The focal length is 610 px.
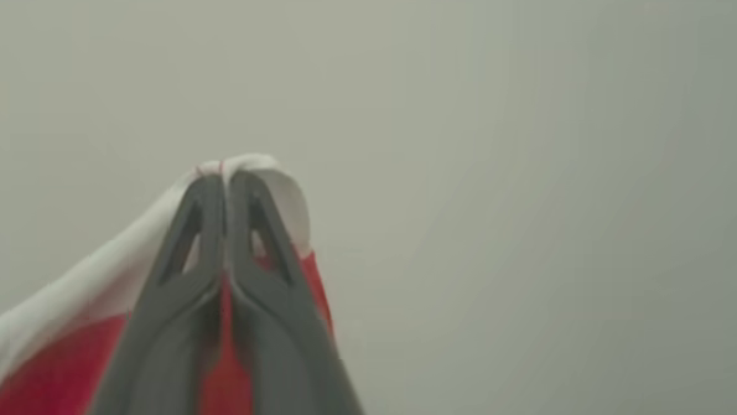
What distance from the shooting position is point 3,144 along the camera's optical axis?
1.633 feet

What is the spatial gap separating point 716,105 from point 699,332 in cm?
19.7

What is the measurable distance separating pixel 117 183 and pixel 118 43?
0.124m

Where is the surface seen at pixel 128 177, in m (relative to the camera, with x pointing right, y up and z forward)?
(-0.214, 0.026, 0.510)

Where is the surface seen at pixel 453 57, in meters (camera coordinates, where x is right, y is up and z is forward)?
(0.063, 0.115, 0.478)

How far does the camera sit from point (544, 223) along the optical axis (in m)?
0.521

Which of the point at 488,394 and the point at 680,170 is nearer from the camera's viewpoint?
the point at 680,170

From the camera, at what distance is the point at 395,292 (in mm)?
553

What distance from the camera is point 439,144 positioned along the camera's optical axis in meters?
0.502

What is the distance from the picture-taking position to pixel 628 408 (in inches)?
22.94

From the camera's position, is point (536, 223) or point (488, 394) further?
point (488, 394)

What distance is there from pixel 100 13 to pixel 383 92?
0.806ft

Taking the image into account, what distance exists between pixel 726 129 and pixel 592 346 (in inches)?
8.12

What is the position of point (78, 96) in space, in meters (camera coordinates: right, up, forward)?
(-0.252, 0.098, 0.486)

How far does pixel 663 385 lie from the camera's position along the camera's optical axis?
57.6cm

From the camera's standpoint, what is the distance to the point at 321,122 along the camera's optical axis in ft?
1.626

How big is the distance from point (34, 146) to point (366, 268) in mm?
320

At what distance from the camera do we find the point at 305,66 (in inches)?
18.95

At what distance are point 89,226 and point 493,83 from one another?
14.52 inches

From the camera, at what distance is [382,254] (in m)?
0.542
